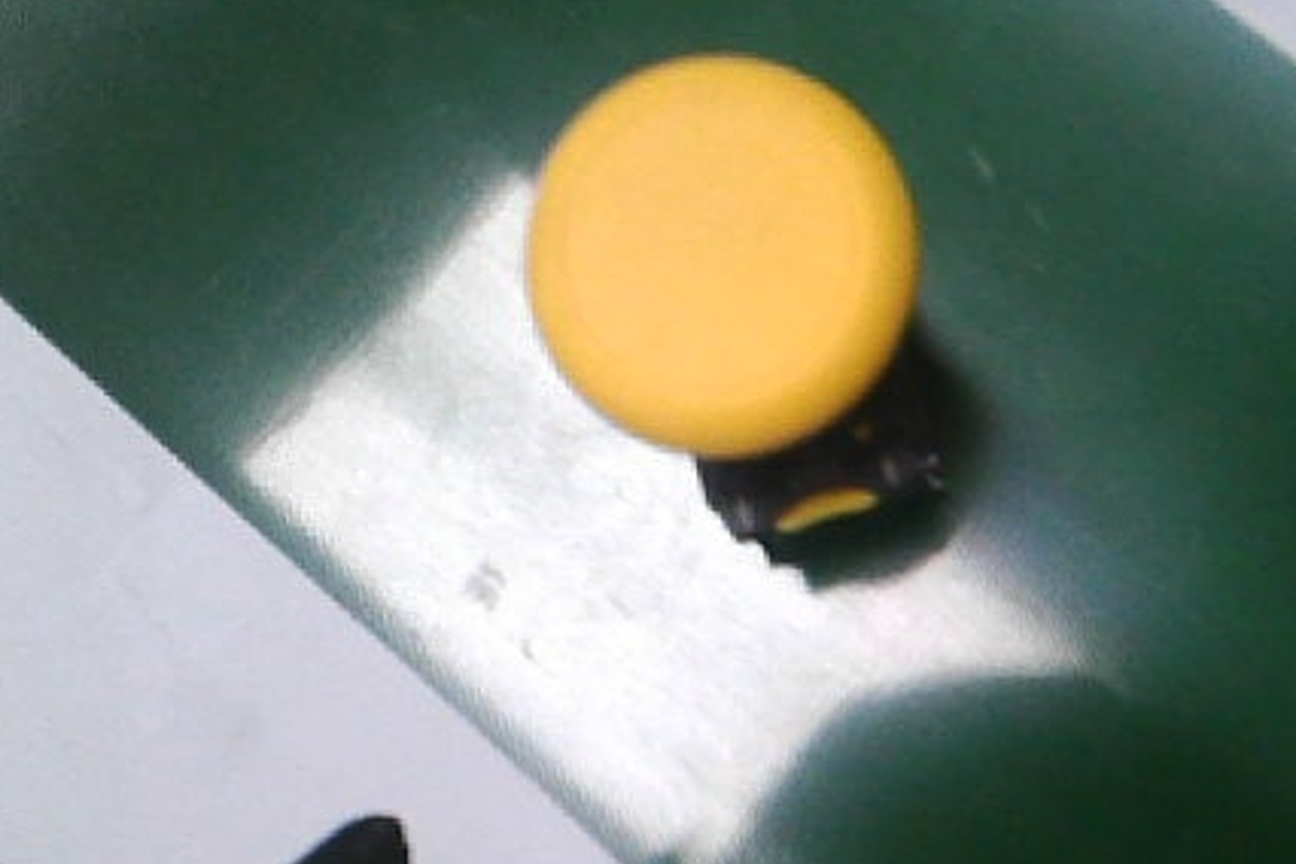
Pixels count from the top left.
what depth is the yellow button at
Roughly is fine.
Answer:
6 inches
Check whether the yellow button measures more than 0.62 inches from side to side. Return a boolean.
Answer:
True
